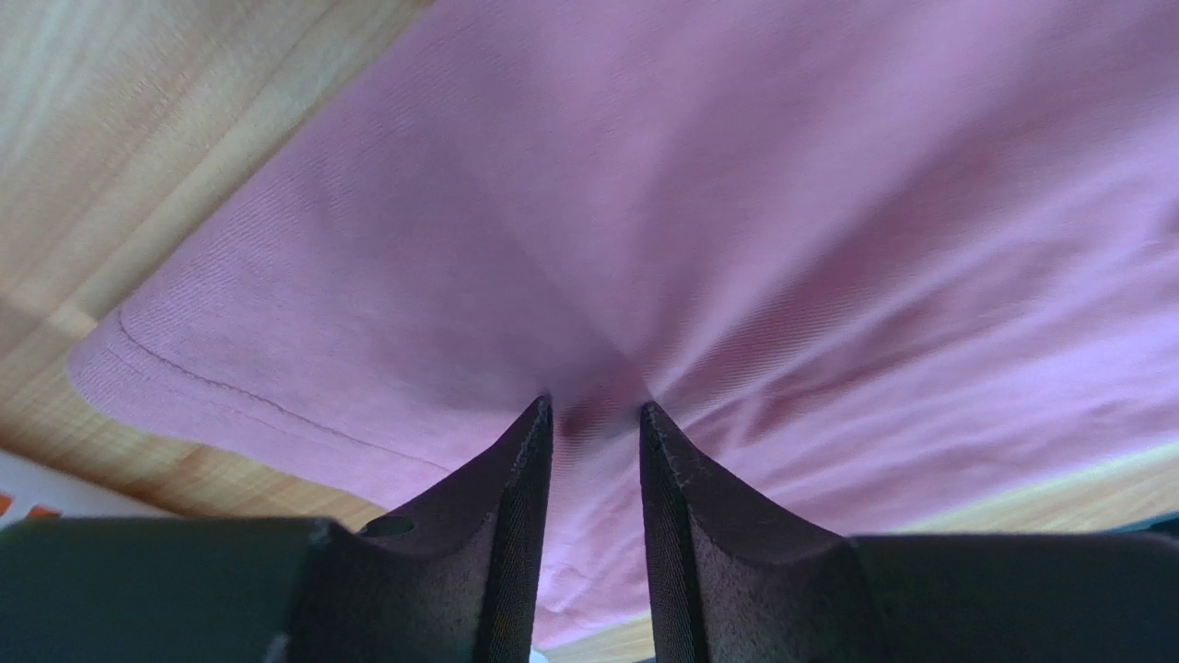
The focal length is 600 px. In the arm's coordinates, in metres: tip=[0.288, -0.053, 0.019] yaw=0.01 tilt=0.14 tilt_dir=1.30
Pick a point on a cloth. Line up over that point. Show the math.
Cloth: pixel (796, 215)
Going straight down, the gripper lands at: (594, 395)
Error right in the picture ≈ 0.041 m
Error up in the picture ≈ 0.053 m
Picture right, in the arm's axes = (cos(yaw), sin(yaw)) = (cos(0.01), sin(0.01)) = (1.000, 0.010)
Picture up, in the arm's axes = (-sin(yaw), cos(yaw)) = (-0.010, 1.000)
Move = error right × picture right + error up × picture up = 0.041 × (1.000, 0.010) + 0.053 × (-0.010, 1.000) = (0.040, 0.053) m
New position = tip + move = (0.288, -0.053) + (0.040, 0.053) = (0.328, 0.000) m
Length of the move = √(0.040² + 0.053²) = 0.066 m
Already lined up (within 0.02 m)? 0.066 ≥ 0.02, so no
